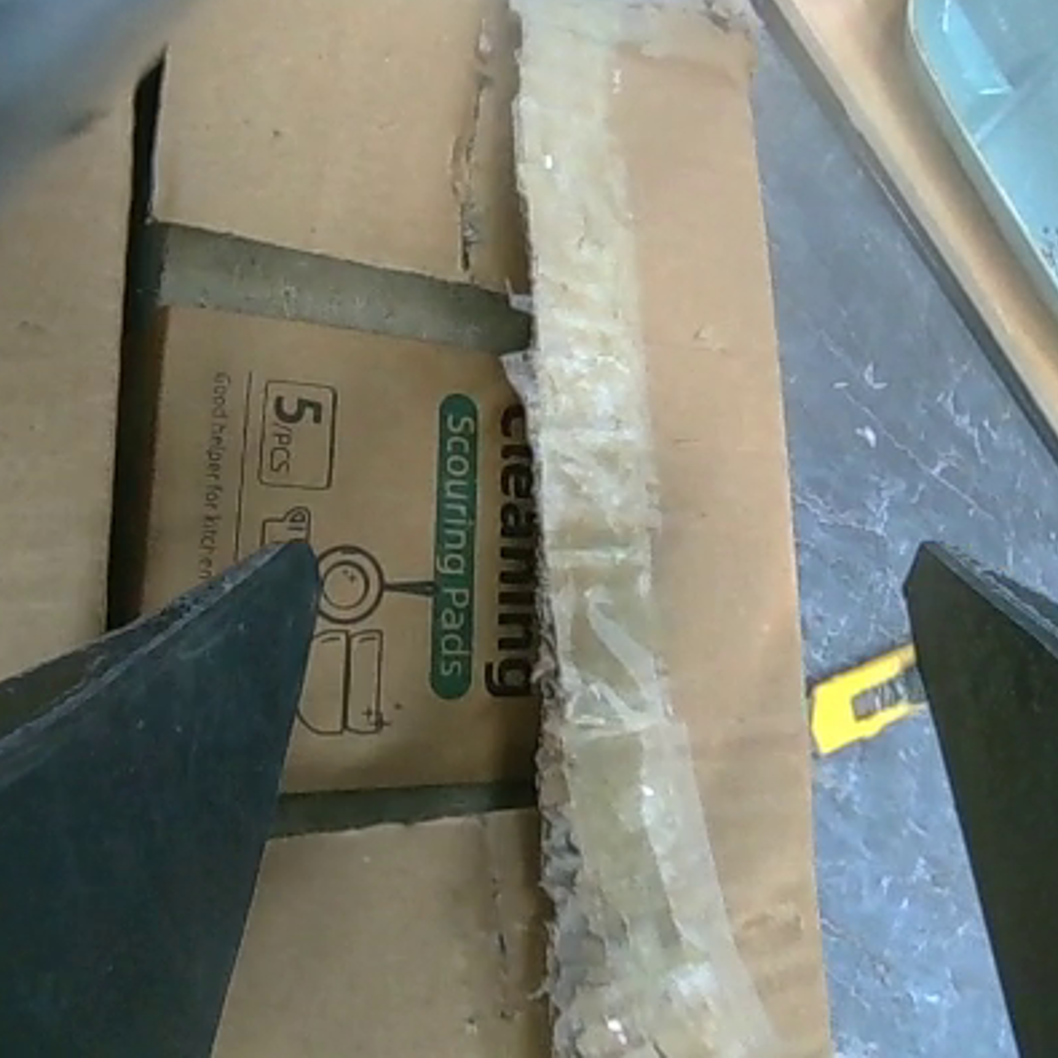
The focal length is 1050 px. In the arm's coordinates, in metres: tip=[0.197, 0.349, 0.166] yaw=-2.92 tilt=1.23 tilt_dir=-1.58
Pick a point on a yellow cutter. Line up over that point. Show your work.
Yellow cutter: pixel (858, 703)
Spot straight below the gripper: (571, 573)
Gap right in the image: about 0.197 m
Gap up in the image: about -0.014 m
Image right, in the arm's axes = (cos(yaw), sin(yaw)) = (cos(-2.92), sin(-2.92)) = (-0.976, -0.220)
Image up, in the arm's axes = (-sin(yaw), cos(yaw)) = (0.220, -0.976)
Move = gap right * image right + gap up * image up = 0.197 * (-0.976, -0.220) + (-0.014) * (0.220, -0.976) = (-0.195, -0.030) m
Goal = tip + move = (0.197, 0.349) + (-0.195, -0.030) = (0.002, 0.319) m
Length of the move = sqrt((-0.195)^2 + (-0.030)^2) = 0.197 m
Already lined up (within 0.02 m)? 0.197 >= 0.02, so no
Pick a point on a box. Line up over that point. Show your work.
Box: pixel (336, 207)
Spot straight below the gripper: (571, 573)
Gap right in the image: about -0.035 m
Gap up in the image: about 0.057 m
Image right, in the arm's axes = (cos(yaw), sin(yaw)) = (cos(-2.92), sin(-2.92)) = (-0.976, -0.220)
Image up, in the arm's axes = (-sin(yaw), cos(yaw)) = (0.220, -0.976)
Move = gap right * image right + gap up * image up = -0.035 * (-0.976, -0.220) + 0.057 * (0.220, -0.976) = (0.047, -0.048) m
Goal = tip + move = (0.197, 0.349) + (0.047, -0.048) = (0.244, 0.301) m
Length of the move = sqrt(0.047^2 + (-0.048)^2) = 0.067 m
Already lined up (within 0.02 m)? 0.067 >= 0.02, so no
